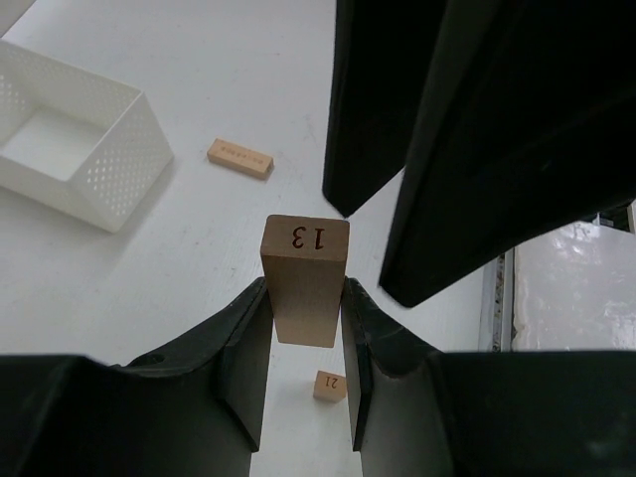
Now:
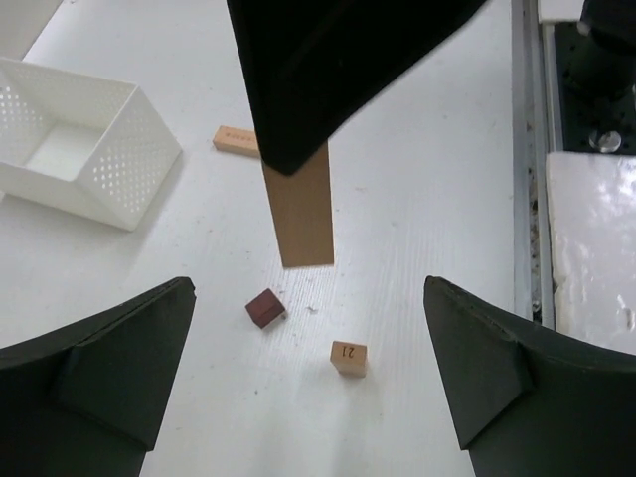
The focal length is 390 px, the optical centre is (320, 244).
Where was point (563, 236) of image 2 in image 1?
[525, 286]
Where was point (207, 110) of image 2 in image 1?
[202, 120]
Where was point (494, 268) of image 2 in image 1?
[463, 310]
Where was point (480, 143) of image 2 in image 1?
hidden
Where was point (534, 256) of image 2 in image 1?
[497, 302]
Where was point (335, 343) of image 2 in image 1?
[320, 372]
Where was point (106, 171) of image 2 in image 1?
[100, 173]
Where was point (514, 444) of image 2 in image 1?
on the gripper
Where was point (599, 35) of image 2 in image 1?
moved
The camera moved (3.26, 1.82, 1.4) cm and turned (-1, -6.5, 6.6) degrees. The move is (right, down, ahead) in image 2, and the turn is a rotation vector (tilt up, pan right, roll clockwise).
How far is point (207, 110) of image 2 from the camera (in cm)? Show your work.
Same point in image 1: (202, 120)
Lens distortion: small
Corrected for the turn = (202, 120) rotated by (1, 6.5, -6.6) degrees = (235, 128)
Shift in x = 235 - 207 = 28 px
Pixels from centre = 235 - 320 = -85 px
Depth = (focal length * move right - pixels from centre * move ahead) / shift = (390 * 3.26 - (-85) * 1.4) / 28 = (1271.4 - (-119)) / 28 = 1390.4 / 28 = 49.7 cm
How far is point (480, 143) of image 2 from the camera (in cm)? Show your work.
Same point in image 1: hidden, so can't triangulate
Depth: about 42.4 cm
